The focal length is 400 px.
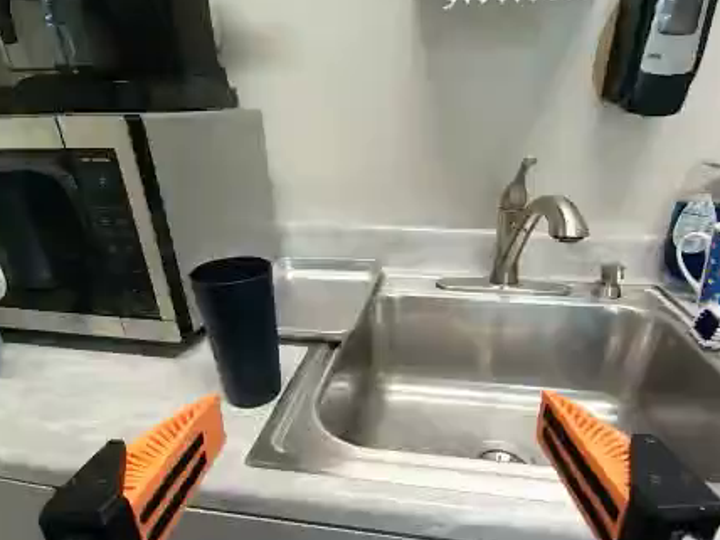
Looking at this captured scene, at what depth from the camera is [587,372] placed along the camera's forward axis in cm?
72.6

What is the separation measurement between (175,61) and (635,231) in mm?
858

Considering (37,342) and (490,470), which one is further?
(37,342)

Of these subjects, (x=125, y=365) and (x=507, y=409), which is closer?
(x=125, y=365)

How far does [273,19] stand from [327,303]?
0.536 metres

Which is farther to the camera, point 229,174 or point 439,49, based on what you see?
point 439,49

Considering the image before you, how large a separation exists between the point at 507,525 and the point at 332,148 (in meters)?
0.736

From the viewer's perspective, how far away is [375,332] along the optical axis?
2.469 ft

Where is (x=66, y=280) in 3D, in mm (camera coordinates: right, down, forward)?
(-405, 17, 570)

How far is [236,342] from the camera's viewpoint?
0.450 metres

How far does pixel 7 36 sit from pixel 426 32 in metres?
0.619

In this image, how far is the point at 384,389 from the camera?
2.536ft

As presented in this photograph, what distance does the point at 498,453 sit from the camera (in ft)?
2.159

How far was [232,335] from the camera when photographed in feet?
1.464

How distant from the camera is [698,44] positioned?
0.607m

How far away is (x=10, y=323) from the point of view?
611 millimetres

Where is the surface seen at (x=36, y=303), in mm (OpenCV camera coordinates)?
(-469, 51, 594)

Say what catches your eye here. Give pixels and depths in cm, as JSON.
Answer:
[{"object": "black cup", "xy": [238, 338], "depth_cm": 44.9}, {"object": "tray", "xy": [323, 300], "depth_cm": 74.3}, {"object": "table", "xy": [69, 411], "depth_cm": 48.4}]
